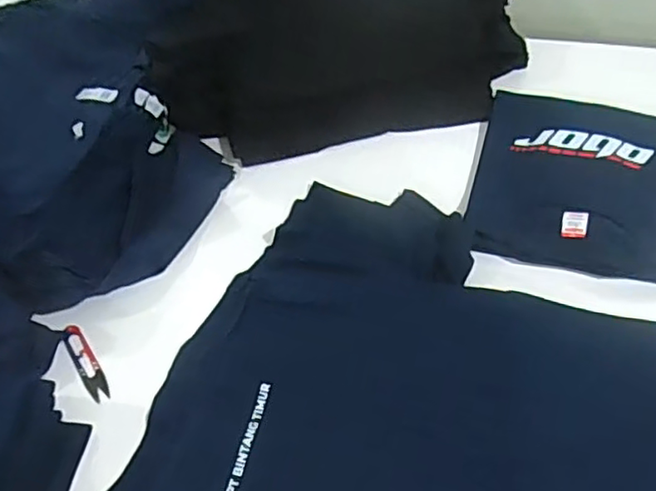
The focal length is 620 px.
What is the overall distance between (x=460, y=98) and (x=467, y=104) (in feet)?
0.052

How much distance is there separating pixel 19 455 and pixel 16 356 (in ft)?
0.523

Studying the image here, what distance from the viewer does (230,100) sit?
970 mm

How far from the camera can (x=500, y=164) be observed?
0.928 m

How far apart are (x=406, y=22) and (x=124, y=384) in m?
0.737

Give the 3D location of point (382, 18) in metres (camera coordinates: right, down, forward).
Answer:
(0.093, -0.375, 1.072)

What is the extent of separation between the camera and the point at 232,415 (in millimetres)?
691

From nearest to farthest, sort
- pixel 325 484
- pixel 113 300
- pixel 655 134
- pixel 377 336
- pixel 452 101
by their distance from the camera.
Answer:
pixel 325 484, pixel 377 336, pixel 113 300, pixel 655 134, pixel 452 101

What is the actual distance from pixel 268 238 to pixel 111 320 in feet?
0.764

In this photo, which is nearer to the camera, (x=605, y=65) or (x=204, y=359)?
(x=204, y=359)

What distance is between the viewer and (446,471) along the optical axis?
646mm

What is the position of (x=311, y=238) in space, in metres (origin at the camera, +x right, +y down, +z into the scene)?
(-0.022, -0.008, 0.858)

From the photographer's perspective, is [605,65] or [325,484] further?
[605,65]

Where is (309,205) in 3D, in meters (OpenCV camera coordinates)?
(-0.025, -0.056, 0.909)

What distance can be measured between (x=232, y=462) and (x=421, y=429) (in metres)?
0.209

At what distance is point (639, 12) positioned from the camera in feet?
4.070

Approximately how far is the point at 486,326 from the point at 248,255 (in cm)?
33.4

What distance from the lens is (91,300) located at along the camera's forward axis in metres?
0.824

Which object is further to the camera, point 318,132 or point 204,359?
point 318,132

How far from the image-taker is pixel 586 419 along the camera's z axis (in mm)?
649

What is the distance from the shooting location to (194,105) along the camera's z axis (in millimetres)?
1028

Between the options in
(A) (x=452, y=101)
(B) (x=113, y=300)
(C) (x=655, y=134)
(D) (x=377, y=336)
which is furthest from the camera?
(A) (x=452, y=101)

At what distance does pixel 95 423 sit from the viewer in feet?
2.349
